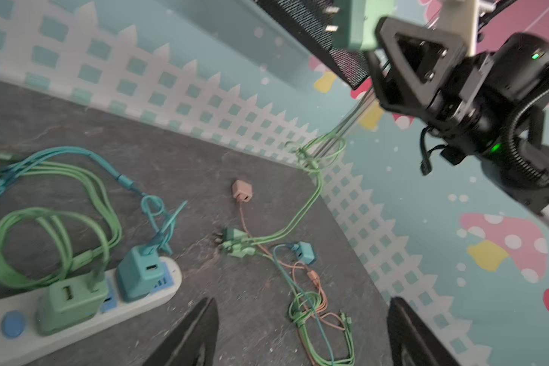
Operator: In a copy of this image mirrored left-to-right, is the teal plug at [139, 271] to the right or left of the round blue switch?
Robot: Left
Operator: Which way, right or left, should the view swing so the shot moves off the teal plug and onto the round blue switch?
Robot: Left
